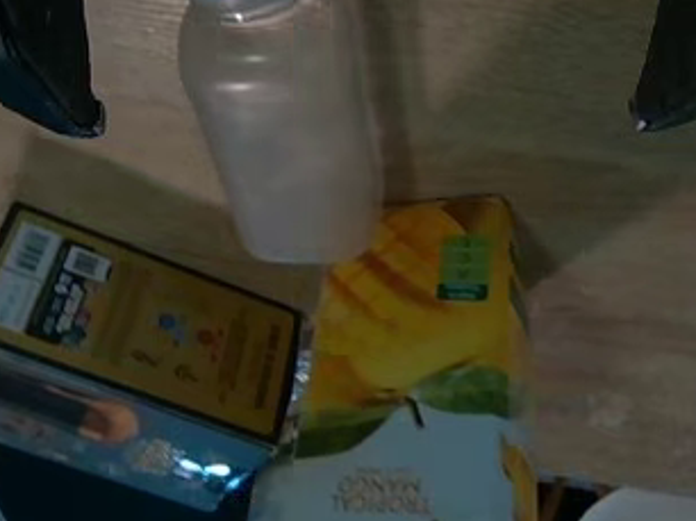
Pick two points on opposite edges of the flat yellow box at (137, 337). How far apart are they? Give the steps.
Actual span: about 10.7 cm
Opposite edges: (86, 469), (168, 259)
Apparent span = sqrt((168 - 86)^2 + (469 - 259)^2) = 225 px
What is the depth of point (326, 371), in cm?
32.2
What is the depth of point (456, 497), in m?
0.28
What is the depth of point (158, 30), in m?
0.31
